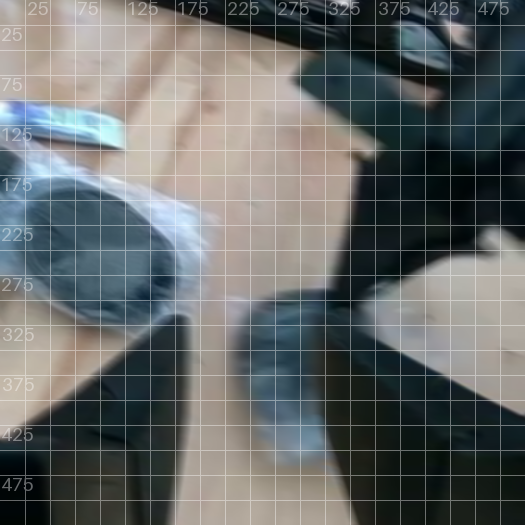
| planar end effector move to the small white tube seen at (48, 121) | 11.6 cm left, 1.2 cm up |
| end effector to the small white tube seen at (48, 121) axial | 26.9 cm |
